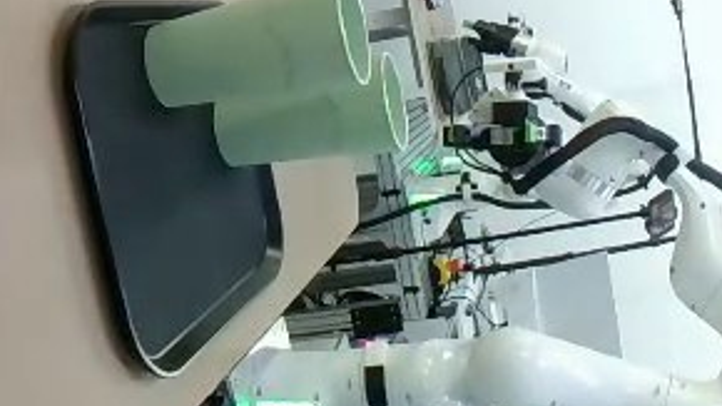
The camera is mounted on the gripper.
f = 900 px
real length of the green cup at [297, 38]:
6.5 in
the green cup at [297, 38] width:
2.8 in
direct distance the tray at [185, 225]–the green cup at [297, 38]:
7.0 in
